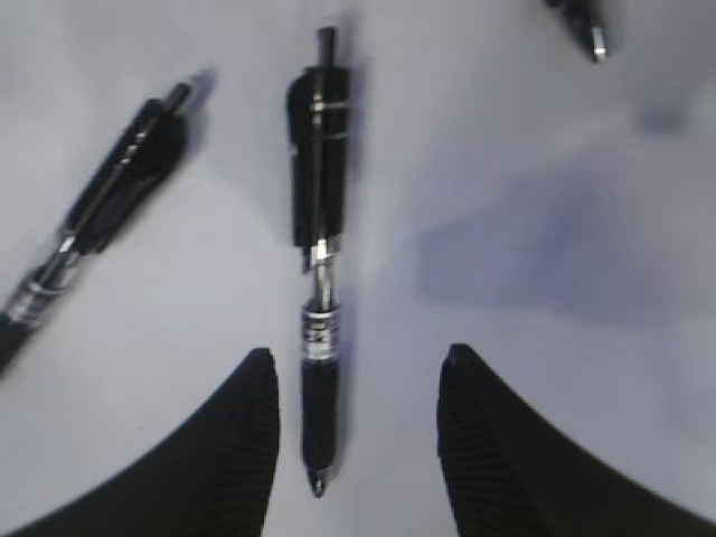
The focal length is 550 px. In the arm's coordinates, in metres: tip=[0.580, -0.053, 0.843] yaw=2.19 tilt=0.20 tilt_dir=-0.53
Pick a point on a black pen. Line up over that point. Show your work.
Black pen: pixel (319, 336)
Going straight down, the gripper lands at: (378, 264)
Offset right in the picture ~ -0.016 m
Offset up in the picture ~ -0.018 m
Picture right, in the arm's axes = (cos(yaw), sin(yaw)) = (cos(2.19), sin(2.19)) = (-0.580, 0.814)
Picture up, in the arm's axes = (-sin(yaw), cos(yaw)) = (-0.814, -0.580)
Move = offset right * picture right + offset up * picture up = -0.016 * (-0.580, 0.814) + (-0.018) * (-0.814, -0.580) = (0.024, -0.003) m
New position = tip + move = (0.580, -0.053) + (0.024, -0.003) = (0.604, -0.056) m
Length of the move = sqrt(0.024**2 + (-0.003)**2) = 0.024 m
Lined up before moving (within 0.02 m)? 0.024 >= 0.02, so no
